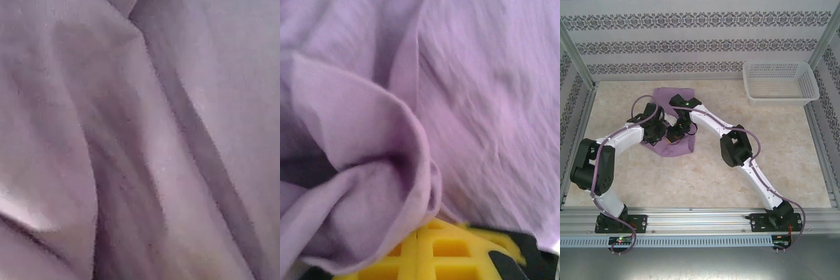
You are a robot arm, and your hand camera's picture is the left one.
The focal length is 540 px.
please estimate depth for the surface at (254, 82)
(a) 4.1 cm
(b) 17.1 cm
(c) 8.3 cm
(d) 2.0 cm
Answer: (c)
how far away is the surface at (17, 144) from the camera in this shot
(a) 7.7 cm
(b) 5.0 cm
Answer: (a)
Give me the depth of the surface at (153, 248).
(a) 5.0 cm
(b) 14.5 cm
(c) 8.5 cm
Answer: (c)
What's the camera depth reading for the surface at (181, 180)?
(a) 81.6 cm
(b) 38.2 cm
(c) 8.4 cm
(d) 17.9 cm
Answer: (c)
